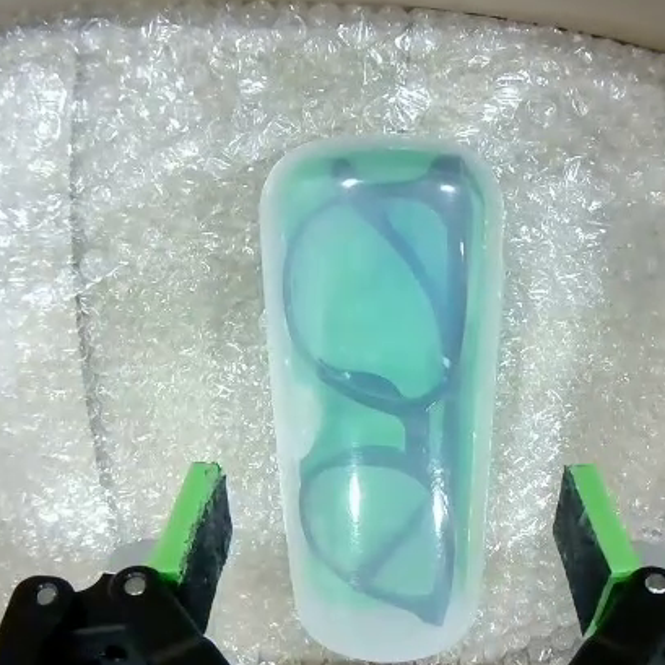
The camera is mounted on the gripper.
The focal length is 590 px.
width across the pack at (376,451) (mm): 64
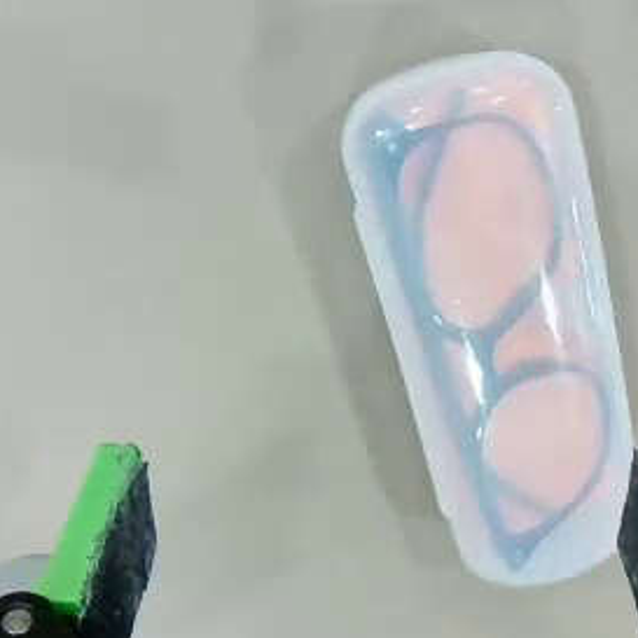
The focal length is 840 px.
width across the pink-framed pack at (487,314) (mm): 66
